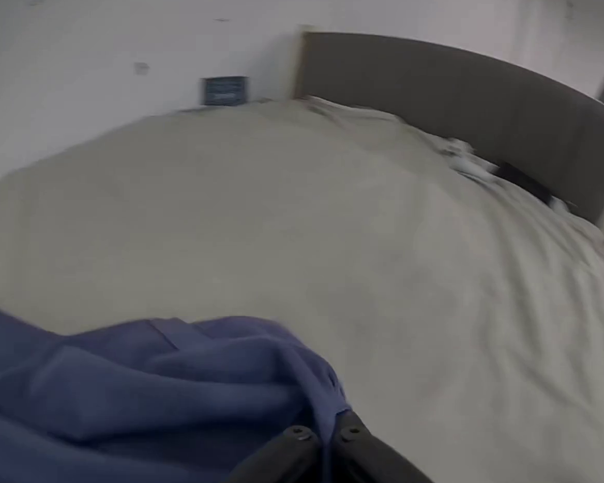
Query: Tell me how far into the scene the point at 131,329 sits, measured from the camera. (Unit: mm)
Result: 157
Query: Find the depth of the point at 372,31. (Unit: mm)
Result: 1343
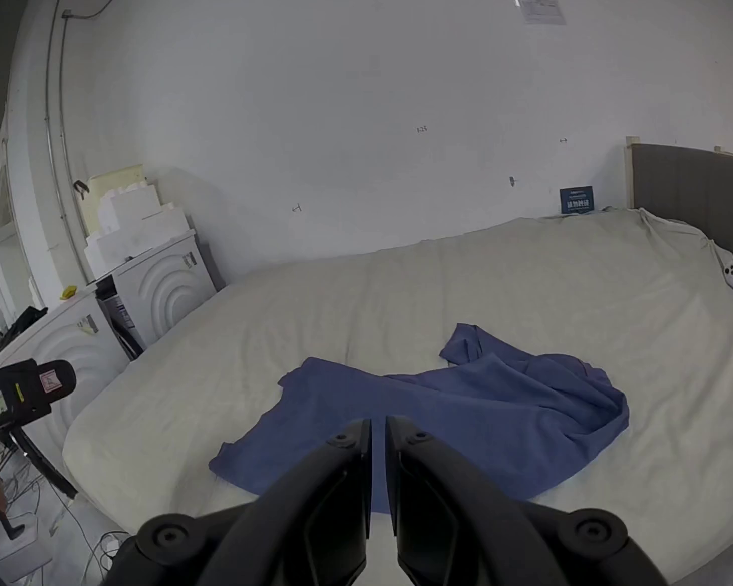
Query: Tell me how far into the scene the point at 180,198 sits, measured from the camera. (Unit: mm)
Result: 1413
Query: Find the depth of the point at 579,145. (Unit: mm)
Result: 905
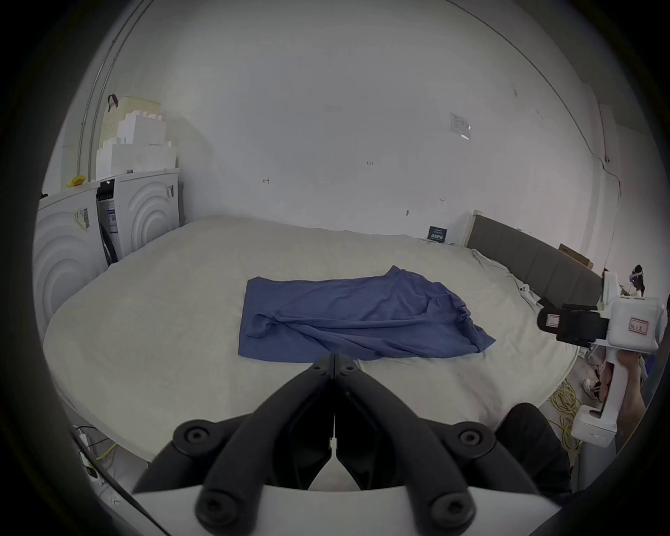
Query: Tell me how far into the scene the point at 248,173 sits, measured from the camera. (Unit: mm)
Result: 1103
Query: Find the depth of the point at 311,159. (Unit: mm)
Result: 1118
